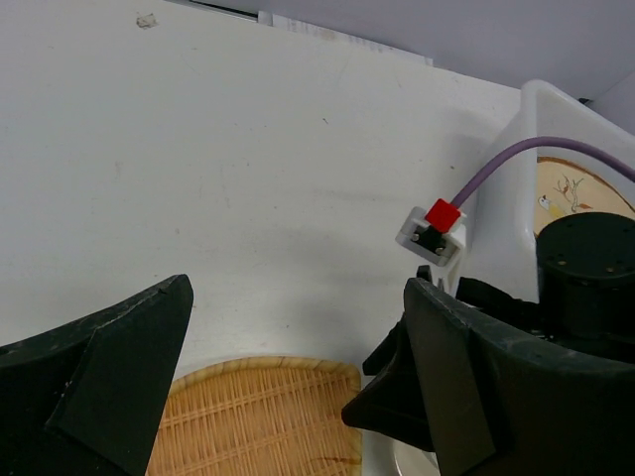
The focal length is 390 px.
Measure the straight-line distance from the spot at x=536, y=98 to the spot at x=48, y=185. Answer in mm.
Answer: 592
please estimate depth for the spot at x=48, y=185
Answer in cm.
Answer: 37.8
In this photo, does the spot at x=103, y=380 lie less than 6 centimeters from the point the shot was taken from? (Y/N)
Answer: N.
